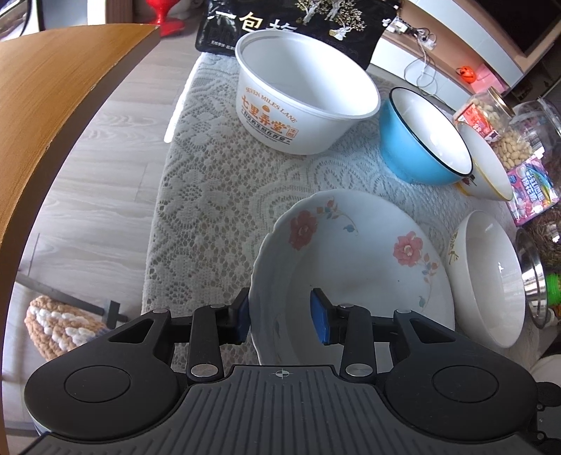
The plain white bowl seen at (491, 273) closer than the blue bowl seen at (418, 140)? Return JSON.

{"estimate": false}

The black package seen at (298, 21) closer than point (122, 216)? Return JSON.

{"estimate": true}

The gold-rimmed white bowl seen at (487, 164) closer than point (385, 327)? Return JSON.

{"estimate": false}

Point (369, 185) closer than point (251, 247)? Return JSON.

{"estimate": false}

